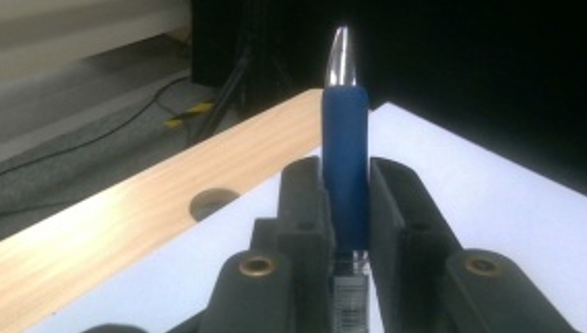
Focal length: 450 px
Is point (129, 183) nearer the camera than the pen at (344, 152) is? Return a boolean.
False
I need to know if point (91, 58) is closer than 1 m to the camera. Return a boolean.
False
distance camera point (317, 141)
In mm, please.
476 mm.
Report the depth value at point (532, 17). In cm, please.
71.0 cm.
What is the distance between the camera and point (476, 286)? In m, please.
0.064 m.
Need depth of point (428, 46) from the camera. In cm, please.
89.0 cm.
